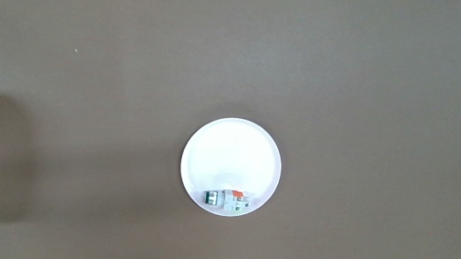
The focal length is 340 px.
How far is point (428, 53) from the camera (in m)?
0.60
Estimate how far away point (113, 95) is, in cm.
63.1
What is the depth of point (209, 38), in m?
0.61
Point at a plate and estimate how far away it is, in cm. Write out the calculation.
Pixel: (231, 153)
Edge pixels: (180, 167), (281, 167)
Apparent size = 281 - 180 = 101 px
True size ≈ 18.5 cm
Distance = focal length × true size / apparent size = 340 × 18.5 / 101 = 62.3 cm
